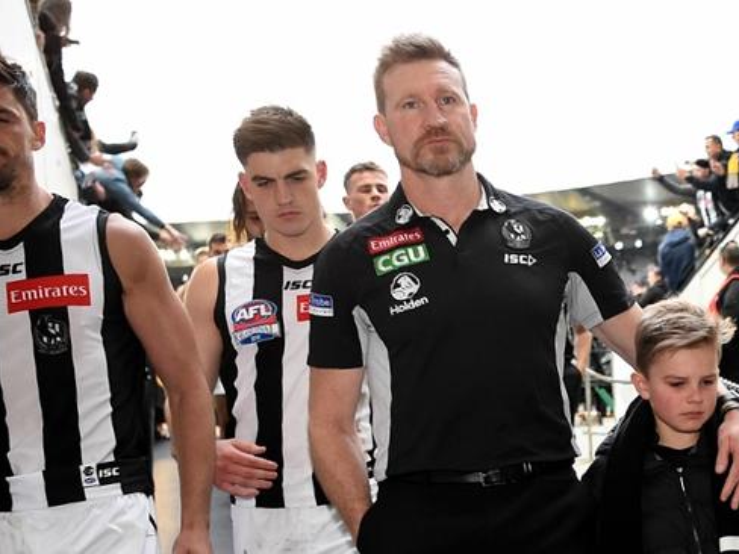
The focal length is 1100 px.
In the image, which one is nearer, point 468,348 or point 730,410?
point 468,348

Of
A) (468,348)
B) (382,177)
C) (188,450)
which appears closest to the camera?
(468,348)

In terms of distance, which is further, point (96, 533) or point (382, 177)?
point (382, 177)

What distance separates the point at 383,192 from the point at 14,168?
6.83 feet

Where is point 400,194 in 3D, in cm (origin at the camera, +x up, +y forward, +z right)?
(20, 260, 7)

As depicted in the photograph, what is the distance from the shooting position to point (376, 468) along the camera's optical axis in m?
2.49

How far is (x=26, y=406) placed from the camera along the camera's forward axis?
8.65ft

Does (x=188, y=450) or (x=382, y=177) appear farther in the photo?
(x=382, y=177)

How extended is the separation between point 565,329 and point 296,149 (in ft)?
4.11

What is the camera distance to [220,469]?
332 centimetres

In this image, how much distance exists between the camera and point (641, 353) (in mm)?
2782

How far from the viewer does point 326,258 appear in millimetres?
2552

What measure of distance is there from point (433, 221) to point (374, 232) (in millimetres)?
143

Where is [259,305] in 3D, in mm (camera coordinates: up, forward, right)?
(-87, 3406, -339)

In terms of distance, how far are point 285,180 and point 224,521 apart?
406 cm

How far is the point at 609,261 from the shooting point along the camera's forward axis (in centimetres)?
256

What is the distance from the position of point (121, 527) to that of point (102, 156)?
8.55 meters

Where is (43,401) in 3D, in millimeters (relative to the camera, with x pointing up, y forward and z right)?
(-297, 2638, -775)

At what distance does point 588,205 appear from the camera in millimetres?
32110

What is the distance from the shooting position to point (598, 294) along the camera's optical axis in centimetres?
255

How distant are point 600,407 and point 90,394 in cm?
1654

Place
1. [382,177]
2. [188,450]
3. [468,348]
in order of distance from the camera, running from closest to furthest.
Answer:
[468,348]
[188,450]
[382,177]

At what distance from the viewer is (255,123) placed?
348cm
